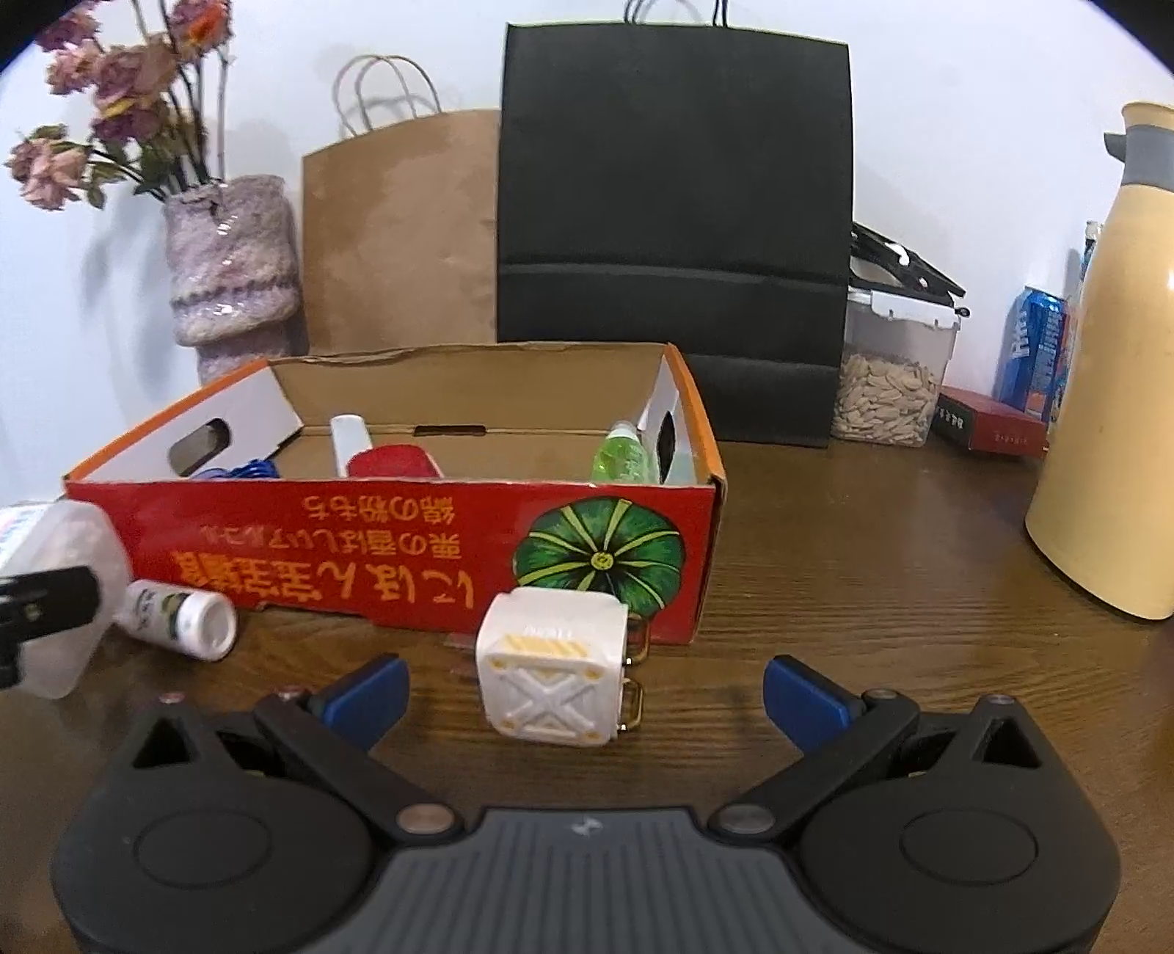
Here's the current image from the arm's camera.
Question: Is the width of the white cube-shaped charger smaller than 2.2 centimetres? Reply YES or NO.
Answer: NO

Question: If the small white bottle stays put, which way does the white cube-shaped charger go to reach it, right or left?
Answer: left

